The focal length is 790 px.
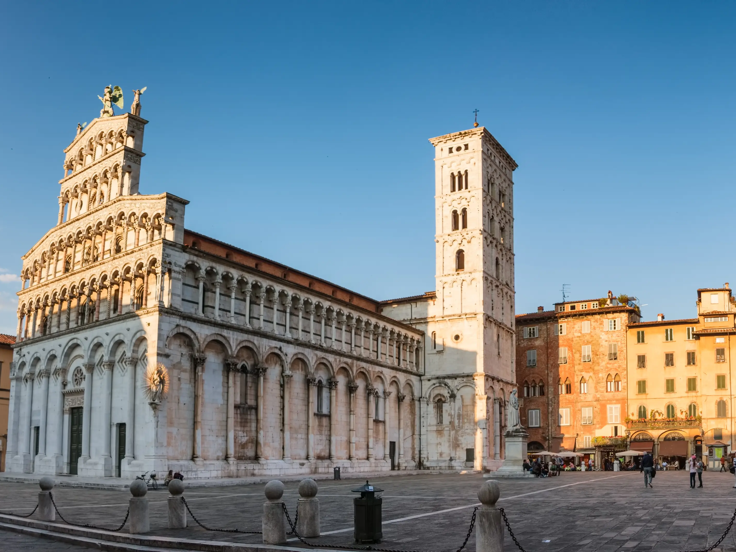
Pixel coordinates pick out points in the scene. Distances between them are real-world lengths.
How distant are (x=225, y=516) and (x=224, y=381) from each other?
19198 mm

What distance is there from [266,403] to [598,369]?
3328 cm

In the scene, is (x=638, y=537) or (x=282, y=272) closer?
(x=638, y=537)

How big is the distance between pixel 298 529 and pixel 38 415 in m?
31.1

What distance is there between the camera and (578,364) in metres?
64.2

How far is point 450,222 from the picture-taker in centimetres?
5843

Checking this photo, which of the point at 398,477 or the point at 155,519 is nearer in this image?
the point at 155,519

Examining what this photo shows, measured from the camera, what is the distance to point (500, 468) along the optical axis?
42669 millimetres

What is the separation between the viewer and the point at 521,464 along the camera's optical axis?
41.4 metres

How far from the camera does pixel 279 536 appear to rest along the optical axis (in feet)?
43.7

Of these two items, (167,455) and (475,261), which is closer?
(167,455)

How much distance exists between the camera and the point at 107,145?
41.3 metres

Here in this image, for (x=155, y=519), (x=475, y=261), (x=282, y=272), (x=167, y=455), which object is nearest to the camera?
(x=155, y=519)

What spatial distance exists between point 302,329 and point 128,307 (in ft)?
35.5

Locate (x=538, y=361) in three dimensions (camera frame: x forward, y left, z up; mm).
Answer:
(66266, -14415, -7176)

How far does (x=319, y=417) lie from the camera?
146 ft

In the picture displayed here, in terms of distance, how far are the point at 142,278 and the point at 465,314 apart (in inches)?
1038

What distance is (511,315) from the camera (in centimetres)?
6164

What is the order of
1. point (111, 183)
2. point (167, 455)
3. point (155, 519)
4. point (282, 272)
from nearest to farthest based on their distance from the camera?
point (155, 519), point (167, 455), point (111, 183), point (282, 272)

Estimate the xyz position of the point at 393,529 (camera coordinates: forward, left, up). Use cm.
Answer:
(1550, -50, -497)

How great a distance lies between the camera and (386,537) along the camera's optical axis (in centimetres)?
1425

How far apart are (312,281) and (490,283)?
14615mm

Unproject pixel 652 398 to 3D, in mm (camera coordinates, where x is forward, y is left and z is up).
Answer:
(61265, -22299, -9630)
